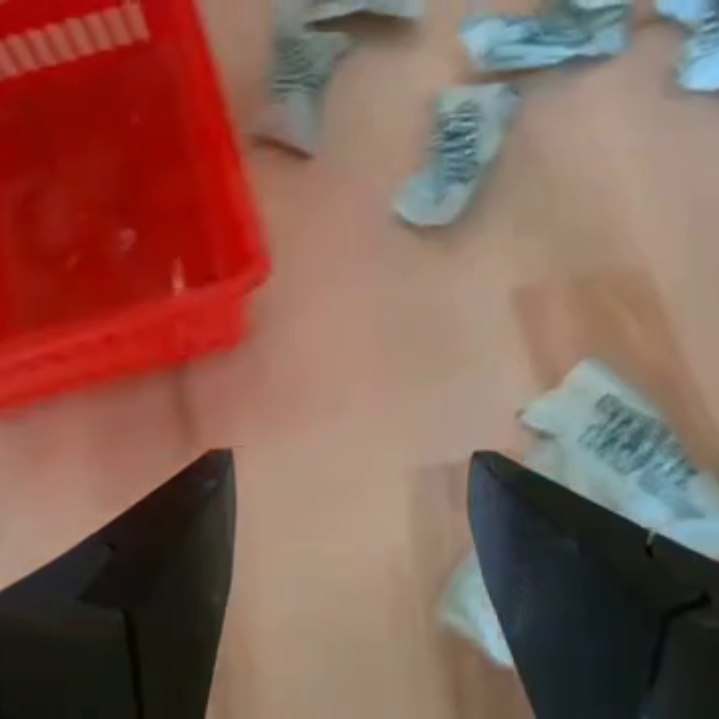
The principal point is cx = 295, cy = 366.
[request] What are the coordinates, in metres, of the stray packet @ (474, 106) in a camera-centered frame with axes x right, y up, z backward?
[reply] (0.059, 0.086, -0.213)
